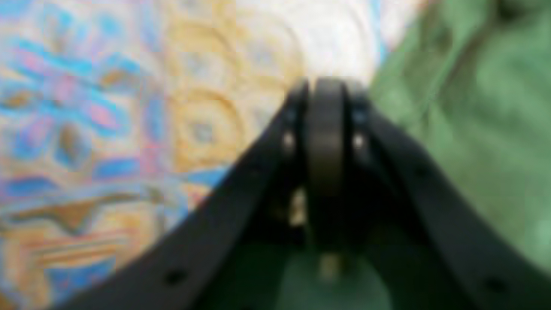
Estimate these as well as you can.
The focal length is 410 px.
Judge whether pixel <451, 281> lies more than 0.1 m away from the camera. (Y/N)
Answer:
N
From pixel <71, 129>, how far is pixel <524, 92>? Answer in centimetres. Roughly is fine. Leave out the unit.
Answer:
19
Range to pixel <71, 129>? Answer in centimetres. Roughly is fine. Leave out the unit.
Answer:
19
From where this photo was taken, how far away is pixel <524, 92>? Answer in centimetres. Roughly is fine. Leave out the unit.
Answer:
14
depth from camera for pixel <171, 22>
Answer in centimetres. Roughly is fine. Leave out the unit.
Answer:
18
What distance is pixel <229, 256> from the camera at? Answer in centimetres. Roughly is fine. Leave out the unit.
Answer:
7
